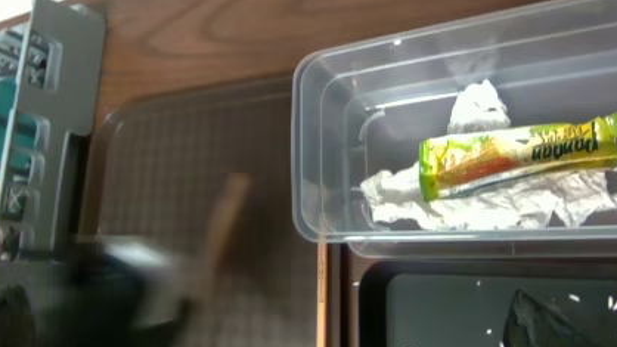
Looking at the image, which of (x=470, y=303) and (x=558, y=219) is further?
(x=470, y=303)

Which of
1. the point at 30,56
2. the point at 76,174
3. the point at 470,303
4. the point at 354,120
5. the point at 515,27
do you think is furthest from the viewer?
the point at 76,174

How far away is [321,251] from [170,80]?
260 millimetres

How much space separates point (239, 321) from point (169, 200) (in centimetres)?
14.4

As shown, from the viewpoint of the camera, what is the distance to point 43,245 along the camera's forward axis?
485mm

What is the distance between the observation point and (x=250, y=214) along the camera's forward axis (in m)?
0.44

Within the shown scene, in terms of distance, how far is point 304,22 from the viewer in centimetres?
46.5

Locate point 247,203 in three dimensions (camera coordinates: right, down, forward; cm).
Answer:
(-5.8, 2.7, 44.6)

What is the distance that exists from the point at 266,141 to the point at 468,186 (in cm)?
18.8

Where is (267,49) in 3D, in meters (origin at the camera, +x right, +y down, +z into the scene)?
(-0.042, -0.125, 0.476)

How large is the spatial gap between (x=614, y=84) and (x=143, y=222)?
1.388 ft

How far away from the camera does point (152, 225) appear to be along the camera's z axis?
1.585 feet

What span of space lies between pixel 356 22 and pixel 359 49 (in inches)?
4.74

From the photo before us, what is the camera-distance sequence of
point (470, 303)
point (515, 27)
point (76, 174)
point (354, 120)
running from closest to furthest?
point (515, 27), point (470, 303), point (354, 120), point (76, 174)

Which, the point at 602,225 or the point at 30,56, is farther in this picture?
the point at 30,56

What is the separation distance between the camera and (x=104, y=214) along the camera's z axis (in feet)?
1.68

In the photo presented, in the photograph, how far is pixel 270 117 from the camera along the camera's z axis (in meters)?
0.46

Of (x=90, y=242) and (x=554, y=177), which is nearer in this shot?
(x=554, y=177)

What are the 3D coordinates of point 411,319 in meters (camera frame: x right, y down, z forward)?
(0.075, 0.109, 0.371)

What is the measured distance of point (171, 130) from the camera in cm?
49.9

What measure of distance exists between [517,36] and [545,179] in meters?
0.10

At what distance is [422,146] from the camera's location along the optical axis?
360mm

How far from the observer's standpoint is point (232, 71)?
487 millimetres
